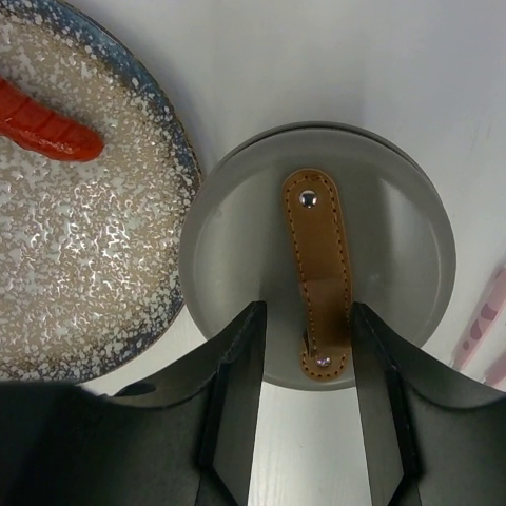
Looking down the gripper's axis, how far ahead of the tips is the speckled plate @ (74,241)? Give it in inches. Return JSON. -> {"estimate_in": 4.6}
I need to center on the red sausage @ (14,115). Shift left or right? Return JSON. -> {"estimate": "left"}
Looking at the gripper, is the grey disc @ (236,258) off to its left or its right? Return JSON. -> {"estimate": "left"}
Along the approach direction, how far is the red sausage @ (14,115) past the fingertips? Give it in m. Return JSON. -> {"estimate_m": 0.141}
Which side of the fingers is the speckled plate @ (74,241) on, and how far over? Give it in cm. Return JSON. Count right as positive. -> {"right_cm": -16.8}
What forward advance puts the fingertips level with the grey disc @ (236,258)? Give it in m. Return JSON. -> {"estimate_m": 0.013}
